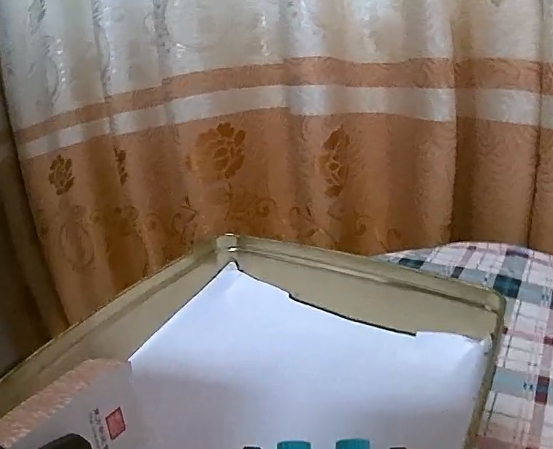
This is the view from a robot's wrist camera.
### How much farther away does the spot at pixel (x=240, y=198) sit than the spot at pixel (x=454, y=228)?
0.175m

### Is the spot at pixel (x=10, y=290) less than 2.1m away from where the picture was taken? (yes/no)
Yes

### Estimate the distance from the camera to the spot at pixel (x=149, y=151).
0.680m

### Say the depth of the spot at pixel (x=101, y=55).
0.635m

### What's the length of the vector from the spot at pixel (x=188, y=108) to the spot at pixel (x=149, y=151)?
0.130m

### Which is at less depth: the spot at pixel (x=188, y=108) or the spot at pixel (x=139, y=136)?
The spot at pixel (x=188, y=108)

